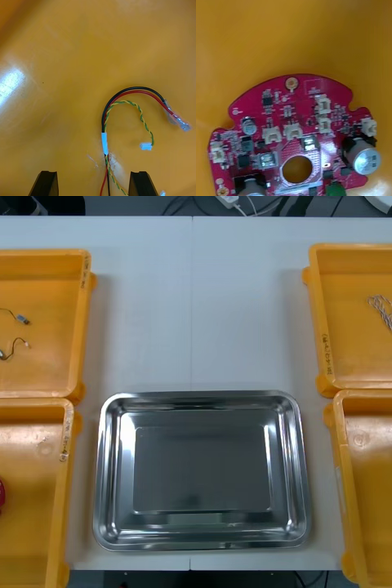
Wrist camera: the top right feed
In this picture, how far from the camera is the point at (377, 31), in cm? 18 centimetres, roughly.
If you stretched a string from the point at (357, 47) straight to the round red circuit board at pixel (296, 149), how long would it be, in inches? Straight line: 3 inches.
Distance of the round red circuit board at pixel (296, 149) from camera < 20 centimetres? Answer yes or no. yes
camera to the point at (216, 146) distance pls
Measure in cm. Roughly 15 centimetres.
